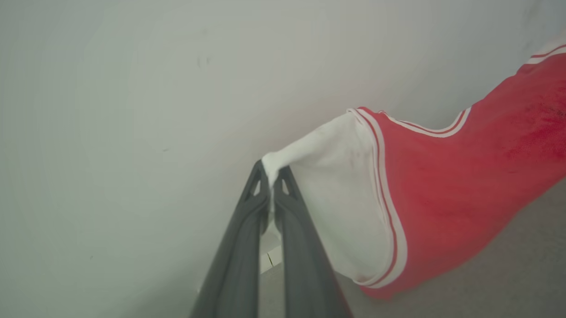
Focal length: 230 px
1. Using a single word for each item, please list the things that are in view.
Gripper, garment, wall
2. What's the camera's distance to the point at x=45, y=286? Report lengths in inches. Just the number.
15.6
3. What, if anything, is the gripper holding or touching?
The gripper is holding the white part of a red and white piece of fabric.
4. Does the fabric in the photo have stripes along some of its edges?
Yes, the fabric has stripes along some of its edges.
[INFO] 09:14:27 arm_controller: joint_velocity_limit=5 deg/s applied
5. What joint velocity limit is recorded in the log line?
The recorded joint velocity limit is 5 deg/s.
